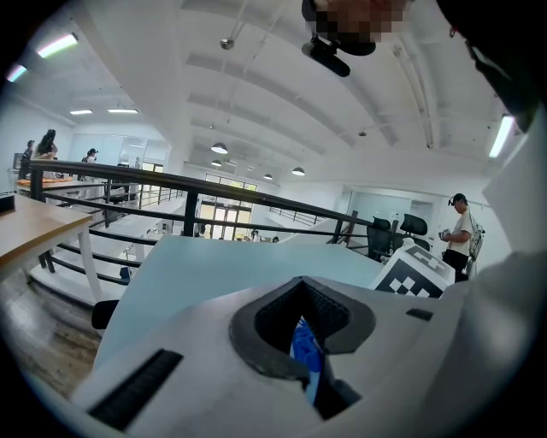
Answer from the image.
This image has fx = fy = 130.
Operator: How far is the railing at x=256, y=203 from me, looking through this camera? [m] No need to be exact.
Robot: 0.9
Operator: Find the distance between the spot at x=246, y=150 and the camera. [m] No need to be exact.
Robot: 5.5
Operator: What is the depth value of the spot at x=360, y=257? [m] No need to be exact.
Robot: 0.8
Operator: The spot at x=179, y=110 — depth? [m] No need to be exact.
Robot: 2.8
Operator: What's the difference between how far the spot at x=178, y=172 is and how far the spot at x=389, y=175 is from the camera? [m] No need to be exact.
Robot: 2.0
Operator: Estimate how far from the lens the spot at x=211, y=144 is. [m] No need to be exact.
Robot: 5.2
Operator: Is the spot at x=232, y=134 more distant from the camera than 9 meters? Yes or no?
Robot: No
